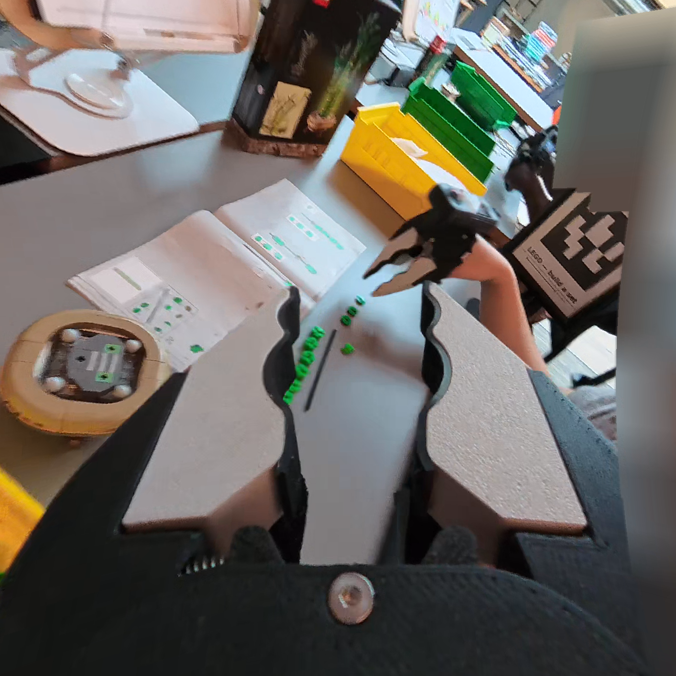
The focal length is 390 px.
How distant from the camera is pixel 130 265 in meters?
0.42

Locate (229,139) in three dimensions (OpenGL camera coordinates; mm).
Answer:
(-166, 319, -631)

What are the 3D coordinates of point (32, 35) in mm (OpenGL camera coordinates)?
(-247, 249, -333)

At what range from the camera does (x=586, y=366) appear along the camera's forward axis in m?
2.29

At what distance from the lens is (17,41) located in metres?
1.51

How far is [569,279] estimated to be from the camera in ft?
2.71

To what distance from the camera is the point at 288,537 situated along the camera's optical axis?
345 mm

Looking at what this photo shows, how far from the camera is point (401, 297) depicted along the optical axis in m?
0.64

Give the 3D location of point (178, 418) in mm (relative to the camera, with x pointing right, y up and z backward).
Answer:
(-32, -16, -84)

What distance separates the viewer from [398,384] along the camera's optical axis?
1.721ft

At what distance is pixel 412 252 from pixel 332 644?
0.53 meters

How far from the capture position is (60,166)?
45.1 centimetres

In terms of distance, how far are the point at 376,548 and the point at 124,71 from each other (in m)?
0.68

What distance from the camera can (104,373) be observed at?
0.973 feet

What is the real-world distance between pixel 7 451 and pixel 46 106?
0.40 m
